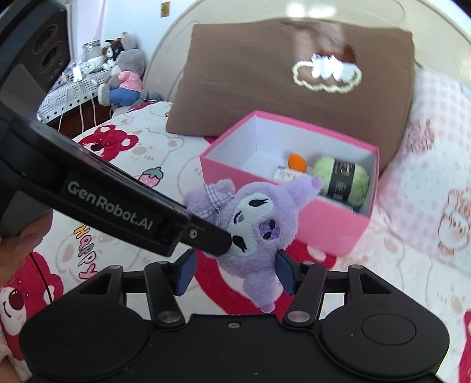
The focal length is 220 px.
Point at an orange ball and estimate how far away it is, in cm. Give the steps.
Pixel: (296, 162)
Endpoints: (288, 160), (307, 165)
Size in the image = sqrt((307 - 288)**2 + (165 - 160)**2) = 20 px
Actual size ~ 4.2 cm
Depth = focal length * actual size / size in the image = 220 * 4.2 / 20 = 46.2 cm
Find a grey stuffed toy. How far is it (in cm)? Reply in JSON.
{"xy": [123, 88], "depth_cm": 91.1}
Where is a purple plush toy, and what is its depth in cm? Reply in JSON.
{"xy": [260, 214], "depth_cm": 14.8}
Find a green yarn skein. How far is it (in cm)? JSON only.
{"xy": [323, 169], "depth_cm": 38.5}
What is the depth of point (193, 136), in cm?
60.8
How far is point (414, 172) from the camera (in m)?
0.31
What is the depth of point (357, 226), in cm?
26.2
